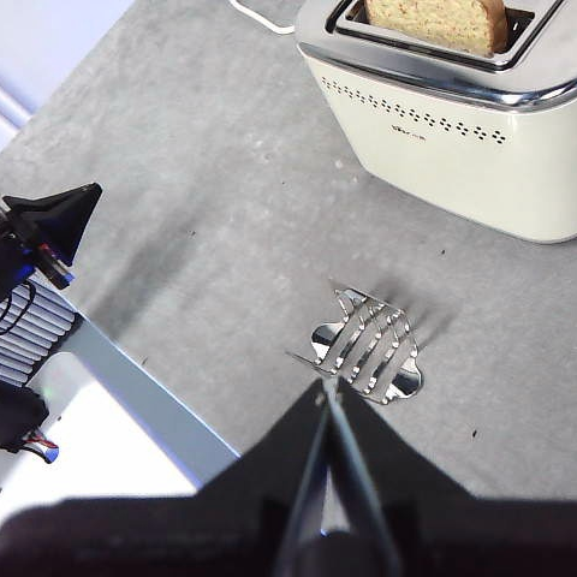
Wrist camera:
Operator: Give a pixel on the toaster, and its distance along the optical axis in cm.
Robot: [501, 120], 32.8 cm
